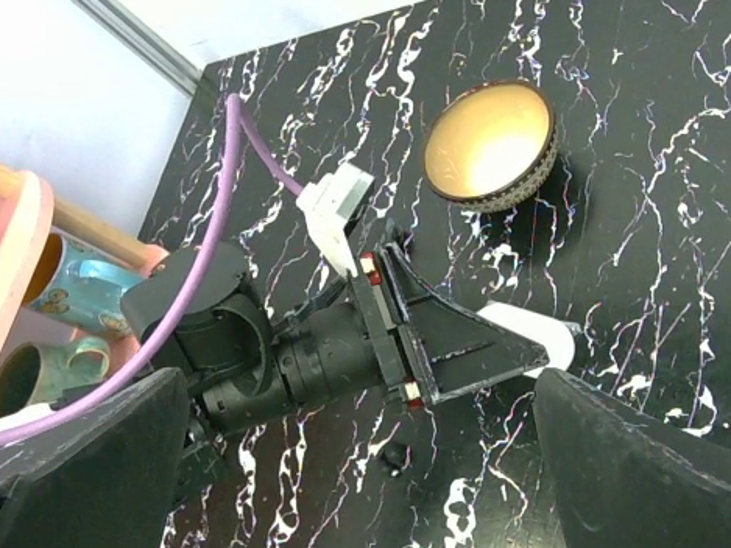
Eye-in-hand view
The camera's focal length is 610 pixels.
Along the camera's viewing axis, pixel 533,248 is 48.7cm out.
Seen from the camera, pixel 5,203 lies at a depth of 60.6cm.
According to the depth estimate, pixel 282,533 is 50.2cm from the camera.
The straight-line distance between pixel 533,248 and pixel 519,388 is 11.5cm.
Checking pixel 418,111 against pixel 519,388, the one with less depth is pixel 519,388.
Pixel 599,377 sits 41.7cm from the camera.
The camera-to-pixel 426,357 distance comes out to 35.2cm.
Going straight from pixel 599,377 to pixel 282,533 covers 28.6cm.
